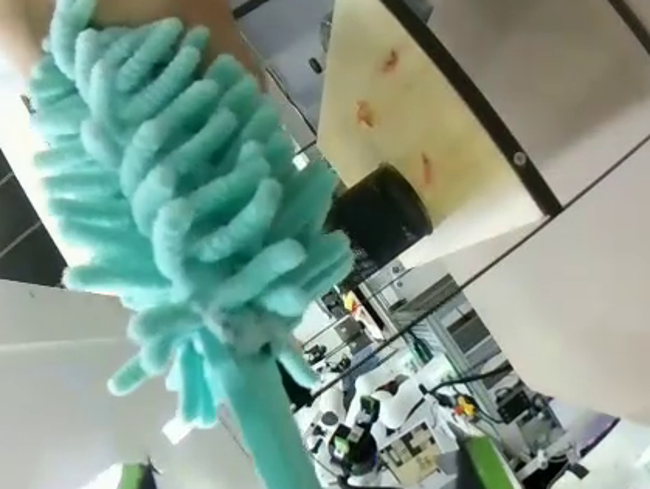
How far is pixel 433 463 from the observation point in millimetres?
3237

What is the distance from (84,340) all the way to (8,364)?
46.27 inches

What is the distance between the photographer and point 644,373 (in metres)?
0.610

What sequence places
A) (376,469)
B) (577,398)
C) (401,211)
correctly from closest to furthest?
(401,211) < (577,398) < (376,469)

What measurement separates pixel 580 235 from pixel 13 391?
2733mm

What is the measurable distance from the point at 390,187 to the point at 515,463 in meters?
2.398

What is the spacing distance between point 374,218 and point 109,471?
295.2 cm

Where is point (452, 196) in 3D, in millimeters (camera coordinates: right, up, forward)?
(97, 37, 419)

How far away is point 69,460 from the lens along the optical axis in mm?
2514

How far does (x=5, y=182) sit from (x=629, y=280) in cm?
577.6

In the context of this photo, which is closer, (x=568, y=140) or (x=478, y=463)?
(x=478, y=463)

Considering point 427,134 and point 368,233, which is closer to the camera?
point 427,134

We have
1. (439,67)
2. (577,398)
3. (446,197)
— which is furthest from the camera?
(577,398)

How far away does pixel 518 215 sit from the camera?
1.097 ft

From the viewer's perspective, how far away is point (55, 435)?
8.355 feet

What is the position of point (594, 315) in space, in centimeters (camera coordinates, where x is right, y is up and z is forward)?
(35.1, -8.6, 66.1)

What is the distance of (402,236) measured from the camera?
508 millimetres

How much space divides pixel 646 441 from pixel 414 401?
157.1 centimetres

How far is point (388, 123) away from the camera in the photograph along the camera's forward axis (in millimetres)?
443

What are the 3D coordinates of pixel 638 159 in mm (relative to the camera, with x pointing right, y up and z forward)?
(270, 77, 426)

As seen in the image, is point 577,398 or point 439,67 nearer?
point 439,67

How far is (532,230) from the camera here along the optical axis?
2.289 feet

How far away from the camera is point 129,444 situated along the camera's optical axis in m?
3.312
